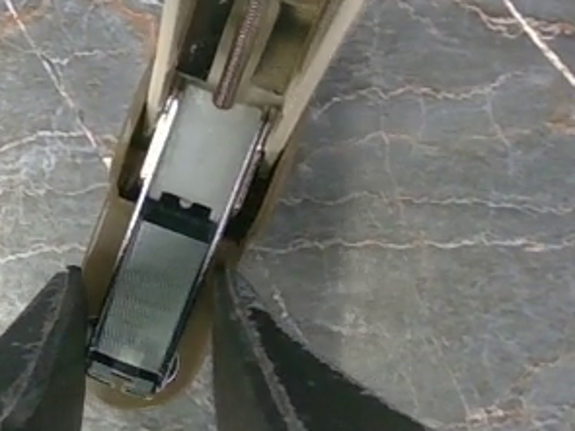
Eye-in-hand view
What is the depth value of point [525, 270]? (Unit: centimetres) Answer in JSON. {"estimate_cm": 16.3}
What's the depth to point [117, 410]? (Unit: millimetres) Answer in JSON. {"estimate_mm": 163}
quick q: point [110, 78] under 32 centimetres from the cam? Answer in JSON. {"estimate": true}
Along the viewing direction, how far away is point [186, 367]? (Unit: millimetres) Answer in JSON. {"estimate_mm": 154}
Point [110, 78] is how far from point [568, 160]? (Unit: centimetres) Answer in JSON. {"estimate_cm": 8.5}
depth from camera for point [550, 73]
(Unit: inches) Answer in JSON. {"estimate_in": 6.2}
